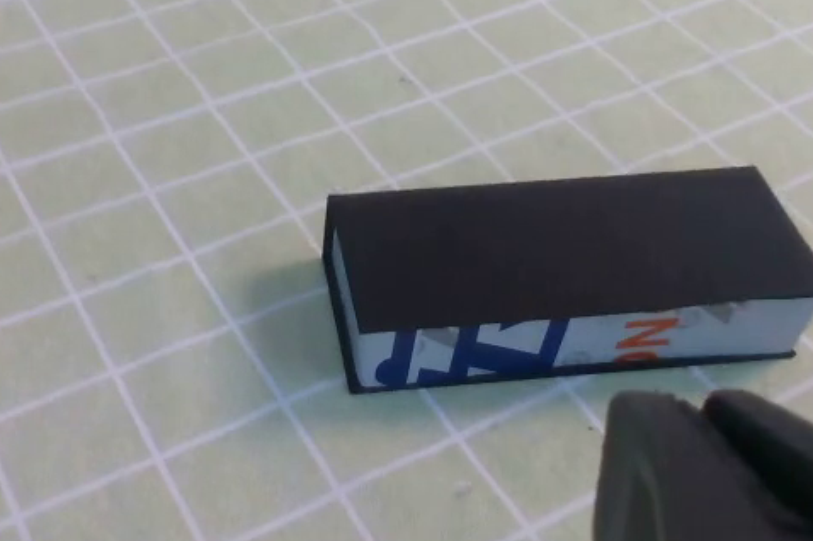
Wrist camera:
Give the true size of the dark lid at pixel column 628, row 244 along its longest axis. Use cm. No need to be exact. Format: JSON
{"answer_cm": 17}
